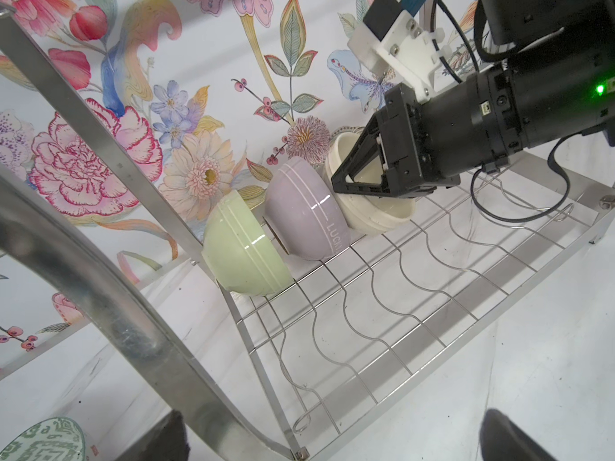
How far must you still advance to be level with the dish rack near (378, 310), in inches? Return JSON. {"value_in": 8.8}
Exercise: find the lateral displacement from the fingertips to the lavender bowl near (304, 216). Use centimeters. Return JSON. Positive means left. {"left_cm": 2.6}
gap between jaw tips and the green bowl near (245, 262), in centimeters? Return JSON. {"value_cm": 21.6}
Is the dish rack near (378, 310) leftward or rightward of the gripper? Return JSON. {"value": "right"}
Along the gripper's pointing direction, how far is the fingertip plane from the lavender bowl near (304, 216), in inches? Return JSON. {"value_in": 8.8}
